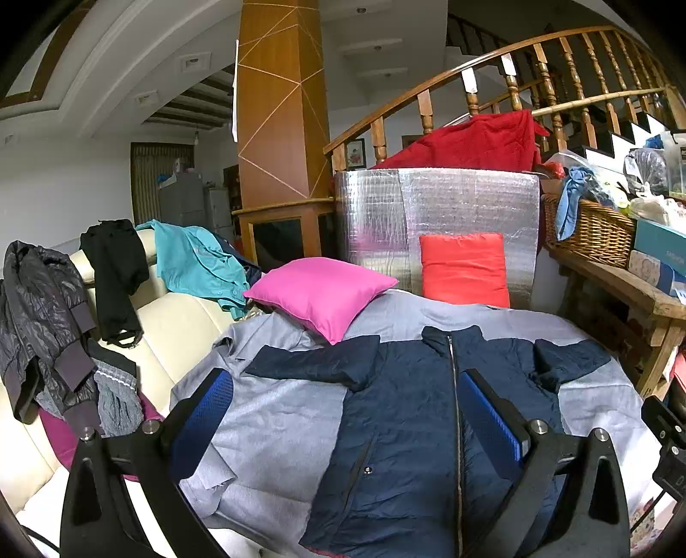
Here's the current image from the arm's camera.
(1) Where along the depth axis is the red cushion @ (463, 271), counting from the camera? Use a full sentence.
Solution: From the viewpoint of this photo, the red cushion @ (463, 271) is 101.3 centimeters away.
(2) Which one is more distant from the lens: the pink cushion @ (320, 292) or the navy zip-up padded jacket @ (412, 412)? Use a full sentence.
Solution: Of the pink cushion @ (320, 292) and the navy zip-up padded jacket @ (412, 412), the more distant from the viewpoint is the pink cushion.
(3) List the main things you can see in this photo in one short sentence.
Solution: I can see a jacket laid on a grey sheet, two cushions, clothes on a cream sofa, a wicker basket and a wooden staircase railing.
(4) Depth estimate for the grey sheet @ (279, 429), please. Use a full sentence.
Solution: The distance from the camera to the grey sheet @ (279, 429) is 46.7 centimeters.
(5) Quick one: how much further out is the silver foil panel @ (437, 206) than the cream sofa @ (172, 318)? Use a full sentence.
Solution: The silver foil panel @ (437, 206) is more remote from the camera than the cream sofa @ (172, 318) by 44.6 centimeters.
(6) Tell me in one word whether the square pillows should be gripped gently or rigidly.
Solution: Gently
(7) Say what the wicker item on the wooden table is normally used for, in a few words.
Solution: Holding and storing things
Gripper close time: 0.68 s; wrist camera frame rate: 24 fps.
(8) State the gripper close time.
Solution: 0.68 s
